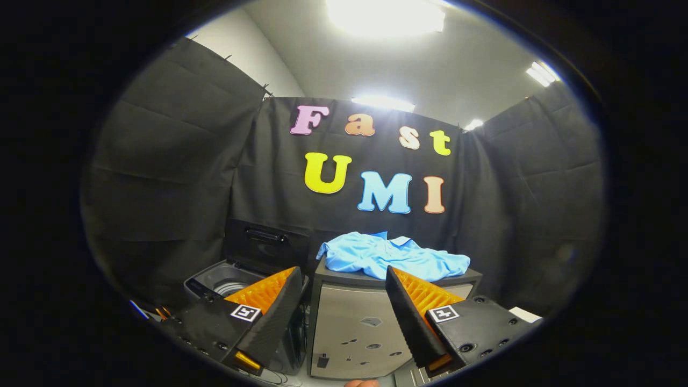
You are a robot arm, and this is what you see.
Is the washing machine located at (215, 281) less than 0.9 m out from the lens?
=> Yes.
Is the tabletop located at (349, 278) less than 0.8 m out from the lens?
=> Yes.
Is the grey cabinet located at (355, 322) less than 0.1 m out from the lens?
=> No.
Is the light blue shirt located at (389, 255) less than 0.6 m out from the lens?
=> Yes.
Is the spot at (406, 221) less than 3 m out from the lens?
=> Yes.
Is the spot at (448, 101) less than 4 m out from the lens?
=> Yes.
